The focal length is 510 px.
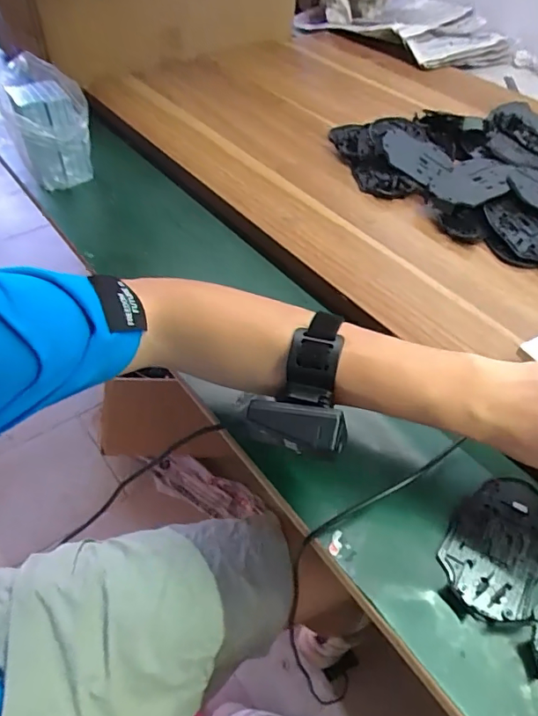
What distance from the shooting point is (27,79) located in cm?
66.2

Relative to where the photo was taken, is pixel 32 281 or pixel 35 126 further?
pixel 35 126

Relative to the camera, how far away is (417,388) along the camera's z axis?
34.5 centimetres

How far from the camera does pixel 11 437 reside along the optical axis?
4.244 feet

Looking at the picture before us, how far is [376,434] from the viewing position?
17.61 inches

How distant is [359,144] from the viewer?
0.704 m

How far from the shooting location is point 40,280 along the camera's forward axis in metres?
0.341

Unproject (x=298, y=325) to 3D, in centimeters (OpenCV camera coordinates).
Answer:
(2.1, -2.3, 37.5)

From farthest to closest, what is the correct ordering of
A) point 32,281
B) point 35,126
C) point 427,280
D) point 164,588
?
1. point 35,126
2. point 427,280
3. point 164,588
4. point 32,281

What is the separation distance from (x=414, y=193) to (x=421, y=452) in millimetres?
347

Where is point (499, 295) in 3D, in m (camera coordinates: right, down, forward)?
(0.238, -0.065, 0.529)

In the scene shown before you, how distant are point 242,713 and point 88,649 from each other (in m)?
0.503

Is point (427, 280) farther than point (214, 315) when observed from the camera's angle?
Yes

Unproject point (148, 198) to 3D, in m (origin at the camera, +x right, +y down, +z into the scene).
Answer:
(-0.163, -0.215, 0.695)

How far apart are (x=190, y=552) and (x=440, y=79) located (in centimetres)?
88.5

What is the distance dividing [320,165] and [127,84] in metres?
0.377

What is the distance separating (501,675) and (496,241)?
43.4 centimetres

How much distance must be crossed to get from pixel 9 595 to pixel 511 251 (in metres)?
0.622

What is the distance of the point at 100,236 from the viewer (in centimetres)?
73.0

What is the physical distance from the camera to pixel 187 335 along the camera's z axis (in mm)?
384

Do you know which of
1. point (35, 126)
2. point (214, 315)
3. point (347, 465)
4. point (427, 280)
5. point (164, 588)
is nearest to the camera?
point (214, 315)

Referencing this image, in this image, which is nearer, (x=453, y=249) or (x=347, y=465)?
(x=347, y=465)

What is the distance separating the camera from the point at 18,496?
3.970 ft
